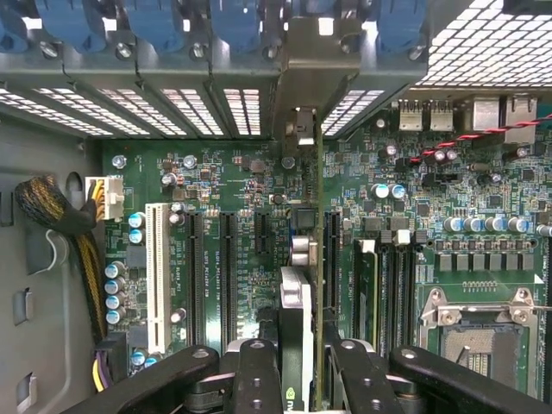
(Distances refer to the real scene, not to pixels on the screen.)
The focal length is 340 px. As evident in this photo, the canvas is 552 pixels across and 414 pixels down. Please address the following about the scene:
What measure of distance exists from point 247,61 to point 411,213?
15.2 cm

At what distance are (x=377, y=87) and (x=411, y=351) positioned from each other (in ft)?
0.27

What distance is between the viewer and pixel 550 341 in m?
0.21

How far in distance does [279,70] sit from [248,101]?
2.9 cm

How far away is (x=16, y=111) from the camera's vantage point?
5.15 inches

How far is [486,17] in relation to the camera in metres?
0.10

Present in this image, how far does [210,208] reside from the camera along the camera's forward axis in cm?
20.4

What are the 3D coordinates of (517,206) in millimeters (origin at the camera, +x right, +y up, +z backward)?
(152, 3, -211)

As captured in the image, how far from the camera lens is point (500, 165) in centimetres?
20.9

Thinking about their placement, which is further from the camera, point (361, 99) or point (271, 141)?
point (271, 141)

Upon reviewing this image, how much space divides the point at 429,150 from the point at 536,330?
13.8 centimetres

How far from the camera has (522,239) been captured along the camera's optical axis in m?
0.21

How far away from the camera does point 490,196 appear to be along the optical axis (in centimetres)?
21.0

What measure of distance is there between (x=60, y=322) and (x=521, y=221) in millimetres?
267

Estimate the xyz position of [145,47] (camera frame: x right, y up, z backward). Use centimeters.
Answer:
(-3.6, 4.5, -9.3)

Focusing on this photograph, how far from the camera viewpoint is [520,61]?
13.9cm

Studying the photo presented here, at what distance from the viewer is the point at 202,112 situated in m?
0.14

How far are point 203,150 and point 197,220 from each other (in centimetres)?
4.2

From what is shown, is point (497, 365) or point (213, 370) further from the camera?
point (497, 365)

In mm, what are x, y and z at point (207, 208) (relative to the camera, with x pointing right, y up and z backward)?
(-41, 2, -204)

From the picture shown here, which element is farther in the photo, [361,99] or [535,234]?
[535,234]

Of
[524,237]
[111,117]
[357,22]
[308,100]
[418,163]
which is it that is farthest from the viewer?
[524,237]

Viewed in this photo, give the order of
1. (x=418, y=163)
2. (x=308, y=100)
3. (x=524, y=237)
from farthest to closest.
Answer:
(x=524, y=237) → (x=418, y=163) → (x=308, y=100)
